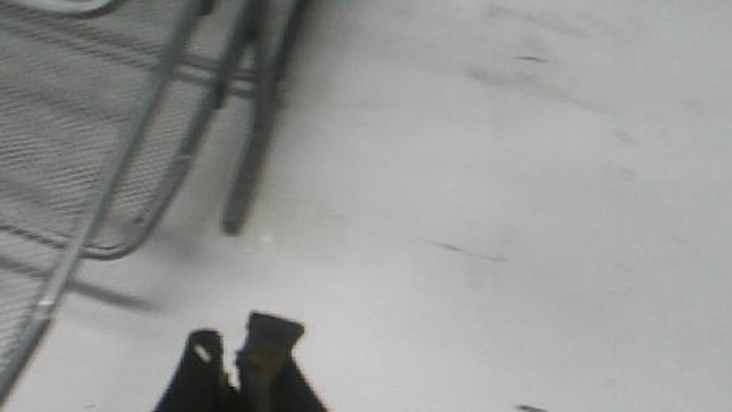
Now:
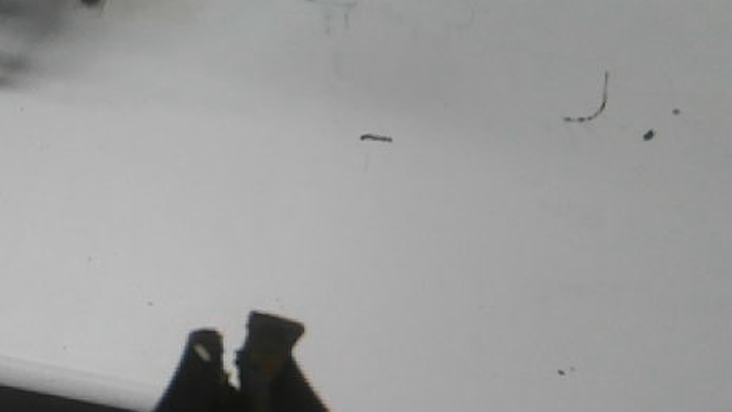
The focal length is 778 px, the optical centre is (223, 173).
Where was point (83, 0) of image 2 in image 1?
[224, 230]
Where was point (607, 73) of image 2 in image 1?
out of view
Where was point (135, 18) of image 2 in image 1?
[275, 252]
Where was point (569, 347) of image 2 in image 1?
out of view
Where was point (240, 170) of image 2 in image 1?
out of view
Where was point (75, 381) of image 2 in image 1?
out of view
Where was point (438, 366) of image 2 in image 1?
out of view
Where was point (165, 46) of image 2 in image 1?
[303, 283]
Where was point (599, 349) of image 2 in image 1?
out of view
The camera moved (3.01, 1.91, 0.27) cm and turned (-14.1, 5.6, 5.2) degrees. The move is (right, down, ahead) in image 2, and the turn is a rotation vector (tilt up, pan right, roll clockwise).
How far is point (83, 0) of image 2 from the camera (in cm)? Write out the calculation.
Match in image 1: (224, 230)
Lens distortion: small
Corrected for the turn = (224, 230) rotated by (14.1, -5.6, -5.2) degrees = (143, 40)
Shift in x = 143 - 83 = 60 px
Pixels from centre = 143 - 223 = -80 px
Depth = (focal length * move right - pixels from centre * move ahead) / shift = (778 * 3.01 - (-80) * 0.27) / 60 = (2341.78 - (-21.6)) / 60 = 2363.38 / 60 = 39.4 cm
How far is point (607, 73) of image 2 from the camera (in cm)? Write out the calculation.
Match in image 1: out of view, so can't triangulate
Depth ≈ 38.3 cm
